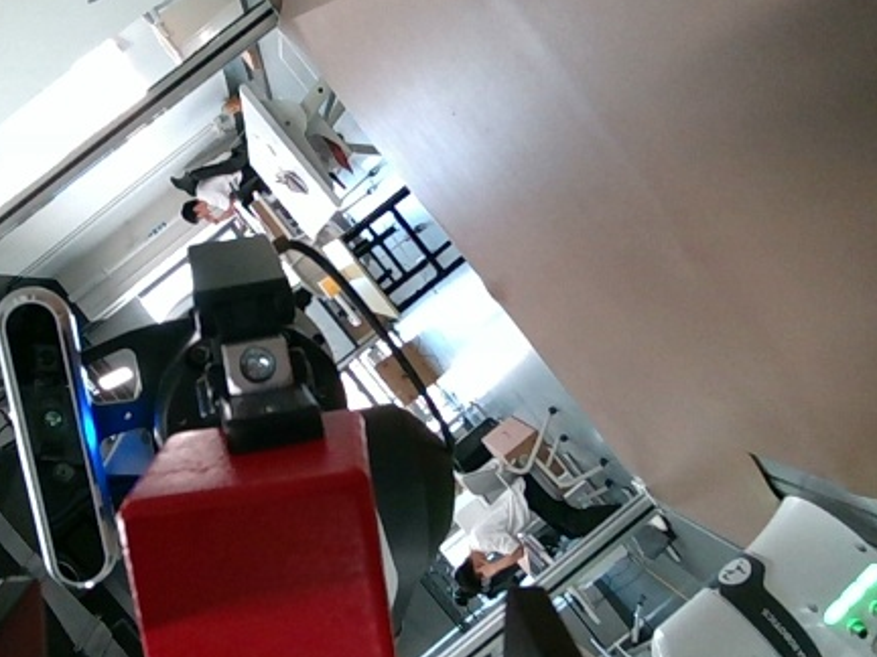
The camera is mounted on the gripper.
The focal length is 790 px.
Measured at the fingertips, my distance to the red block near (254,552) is 2.1 cm.
